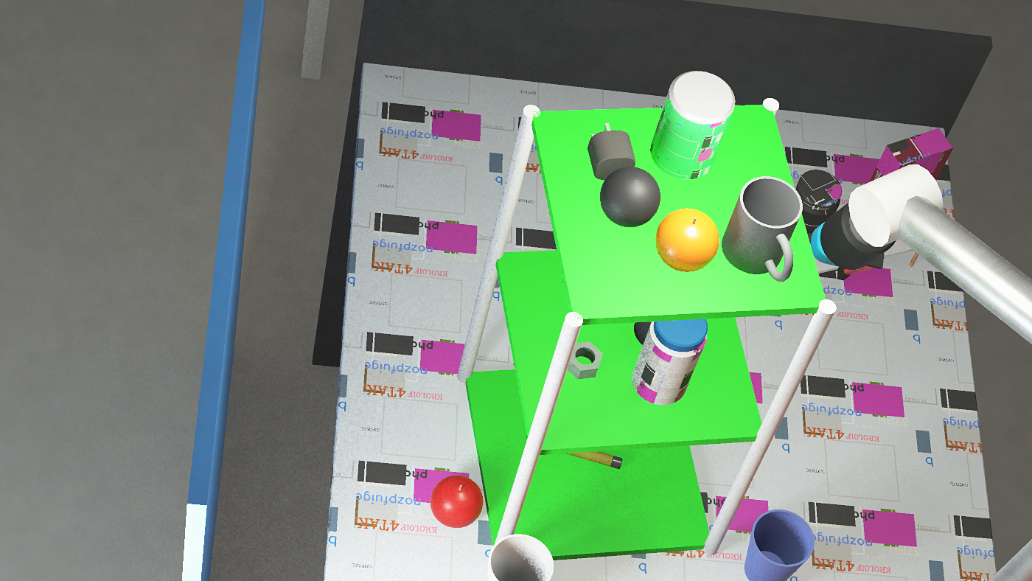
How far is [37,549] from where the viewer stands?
3.66 m

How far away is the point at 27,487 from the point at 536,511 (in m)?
1.21

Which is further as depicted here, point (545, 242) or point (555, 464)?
point (545, 242)

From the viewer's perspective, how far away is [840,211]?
260.1 cm

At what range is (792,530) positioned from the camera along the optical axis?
9.346 ft

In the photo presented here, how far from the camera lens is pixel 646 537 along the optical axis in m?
2.87

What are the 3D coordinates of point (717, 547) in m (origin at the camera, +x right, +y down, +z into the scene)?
(0.261, 0.333, 2.866)

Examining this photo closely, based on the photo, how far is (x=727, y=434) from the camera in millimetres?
2642

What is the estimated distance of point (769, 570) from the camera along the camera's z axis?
2.81m

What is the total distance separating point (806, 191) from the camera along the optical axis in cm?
301.9

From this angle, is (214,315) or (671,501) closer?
(214,315)

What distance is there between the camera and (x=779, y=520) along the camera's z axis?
2844 mm

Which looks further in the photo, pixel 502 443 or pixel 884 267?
pixel 884 267

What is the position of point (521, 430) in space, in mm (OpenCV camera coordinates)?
(7, 185, 2931)

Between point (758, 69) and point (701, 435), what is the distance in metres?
0.81

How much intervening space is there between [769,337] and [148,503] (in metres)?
1.21

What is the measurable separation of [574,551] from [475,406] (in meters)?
0.24

